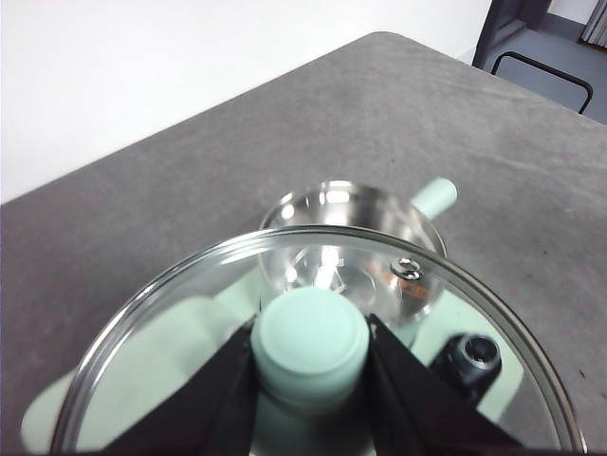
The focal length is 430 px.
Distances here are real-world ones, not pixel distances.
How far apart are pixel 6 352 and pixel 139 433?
43.9cm

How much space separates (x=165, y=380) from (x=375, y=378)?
0.099 metres

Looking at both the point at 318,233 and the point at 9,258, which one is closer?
the point at 318,233

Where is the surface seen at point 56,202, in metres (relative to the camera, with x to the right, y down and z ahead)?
(-0.319, -0.032, 0.544)

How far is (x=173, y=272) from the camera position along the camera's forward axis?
178mm

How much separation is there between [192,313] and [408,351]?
10.6 centimetres

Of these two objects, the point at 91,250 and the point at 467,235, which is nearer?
the point at 91,250

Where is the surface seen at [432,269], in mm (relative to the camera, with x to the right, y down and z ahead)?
(52, 17, 183)

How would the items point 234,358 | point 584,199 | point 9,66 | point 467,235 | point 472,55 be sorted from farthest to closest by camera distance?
point 472,55 → point 584,199 → point 467,235 → point 9,66 → point 234,358

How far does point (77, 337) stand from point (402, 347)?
0.422 metres

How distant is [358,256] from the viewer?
0.636 ft

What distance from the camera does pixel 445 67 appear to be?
2.825ft

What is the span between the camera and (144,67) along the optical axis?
583 mm

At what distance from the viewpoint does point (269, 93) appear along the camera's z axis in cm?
75.0

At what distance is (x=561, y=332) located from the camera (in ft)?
1.582

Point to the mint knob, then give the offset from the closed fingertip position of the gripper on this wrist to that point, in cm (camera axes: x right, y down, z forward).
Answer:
[310,341], offset (0.0, 0.0, -2.9)

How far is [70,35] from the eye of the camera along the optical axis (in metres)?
0.490

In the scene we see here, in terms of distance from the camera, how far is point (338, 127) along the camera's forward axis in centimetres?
70.1
